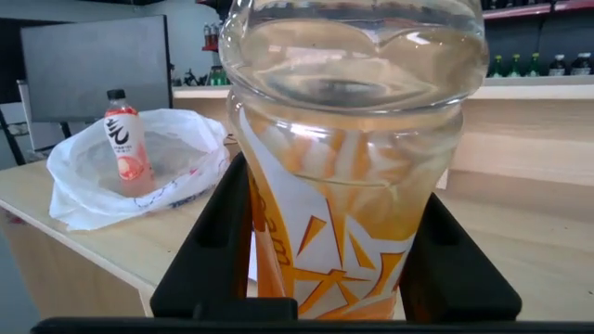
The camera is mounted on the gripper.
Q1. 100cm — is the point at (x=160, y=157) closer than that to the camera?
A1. Yes

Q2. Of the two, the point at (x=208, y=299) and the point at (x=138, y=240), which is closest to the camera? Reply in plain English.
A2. The point at (x=208, y=299) is closer.

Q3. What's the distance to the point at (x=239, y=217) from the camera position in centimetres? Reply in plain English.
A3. Close to 9.0cm.

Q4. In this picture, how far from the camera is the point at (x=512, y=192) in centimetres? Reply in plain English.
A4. 49.6cm or so.

